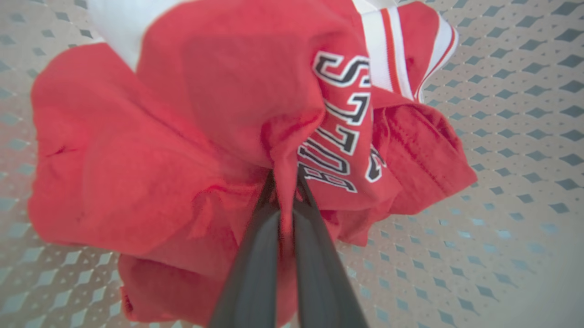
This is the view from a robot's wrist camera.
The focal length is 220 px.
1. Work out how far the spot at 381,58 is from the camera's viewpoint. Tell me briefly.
It's roughly 10.8 cm from the lens.
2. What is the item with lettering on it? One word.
Jersey
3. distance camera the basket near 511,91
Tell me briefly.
Roughly 12.3 cm.
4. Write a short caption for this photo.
A gripper holds a crumpled piece of clothing above a surface patterned with diamond-shaped holes.
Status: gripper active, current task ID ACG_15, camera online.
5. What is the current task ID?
The current task ID is ACG_15.
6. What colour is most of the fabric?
Red
